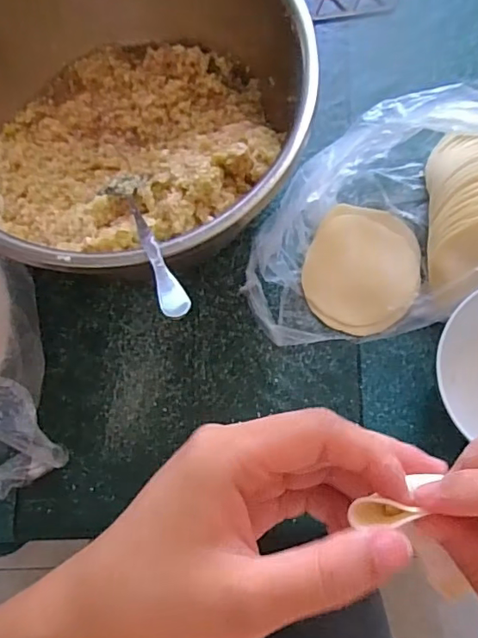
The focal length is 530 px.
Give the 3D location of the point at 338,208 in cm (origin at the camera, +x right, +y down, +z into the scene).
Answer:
(7.7, -8.2, 42.1)

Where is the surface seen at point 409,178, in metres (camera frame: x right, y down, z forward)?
(0.138, -0.109, 0.441)

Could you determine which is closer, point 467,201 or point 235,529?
point 235,529

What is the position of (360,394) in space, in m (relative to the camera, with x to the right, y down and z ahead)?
(0.091, 0.058, 0.390)

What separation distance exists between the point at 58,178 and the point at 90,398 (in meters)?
0.162

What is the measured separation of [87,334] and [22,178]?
0.391ft

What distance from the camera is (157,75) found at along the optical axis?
45.6 centimetres

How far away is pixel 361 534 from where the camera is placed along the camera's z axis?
15.4 cm

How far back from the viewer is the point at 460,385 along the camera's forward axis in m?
0.363

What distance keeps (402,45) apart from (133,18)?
0.225 meters

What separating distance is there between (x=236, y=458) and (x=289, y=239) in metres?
0.259

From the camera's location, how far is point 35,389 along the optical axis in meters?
0.376

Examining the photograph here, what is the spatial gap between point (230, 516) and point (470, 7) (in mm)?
514

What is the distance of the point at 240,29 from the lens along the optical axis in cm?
47.5

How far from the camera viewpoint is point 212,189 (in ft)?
1.177

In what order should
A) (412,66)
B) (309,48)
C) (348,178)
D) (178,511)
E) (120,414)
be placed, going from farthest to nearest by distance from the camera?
(412,66) → (348,178) → (120,414) → (309,48) → (178,511)

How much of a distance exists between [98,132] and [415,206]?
256 millimetres

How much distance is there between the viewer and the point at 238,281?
1.397 feet

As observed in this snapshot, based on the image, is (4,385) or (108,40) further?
(108,40)

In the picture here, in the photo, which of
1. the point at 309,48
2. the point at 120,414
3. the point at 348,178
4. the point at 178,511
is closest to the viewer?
the point at 178,511

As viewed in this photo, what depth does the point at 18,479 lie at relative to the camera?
367 mm

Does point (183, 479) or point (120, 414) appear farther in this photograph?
point (120, 414)

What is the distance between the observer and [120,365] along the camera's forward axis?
1.343 ft
